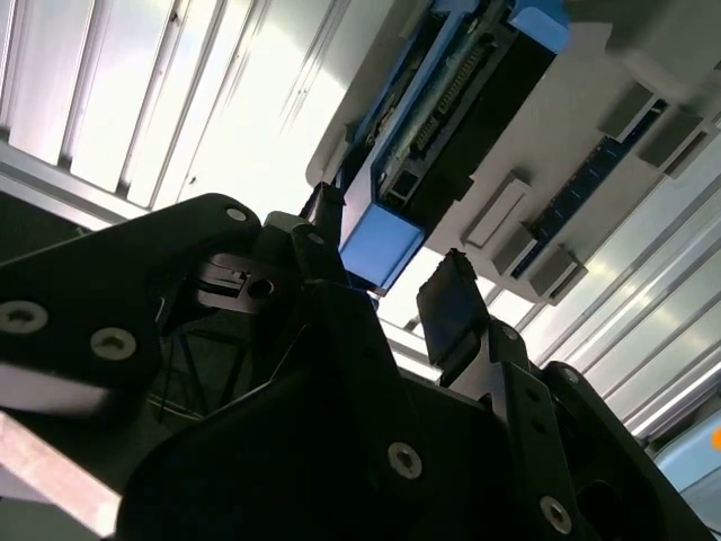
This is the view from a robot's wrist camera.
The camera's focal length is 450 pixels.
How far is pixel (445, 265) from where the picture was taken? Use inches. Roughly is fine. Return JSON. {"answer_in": 6}
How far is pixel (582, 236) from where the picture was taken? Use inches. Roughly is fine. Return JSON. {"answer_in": 13}
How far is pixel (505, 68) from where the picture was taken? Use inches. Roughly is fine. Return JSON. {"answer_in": 5}
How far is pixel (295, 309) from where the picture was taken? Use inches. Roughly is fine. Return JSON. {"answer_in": 4}
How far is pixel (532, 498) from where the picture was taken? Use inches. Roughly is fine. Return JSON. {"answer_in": 3}
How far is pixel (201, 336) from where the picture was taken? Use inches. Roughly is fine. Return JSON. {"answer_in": 53}
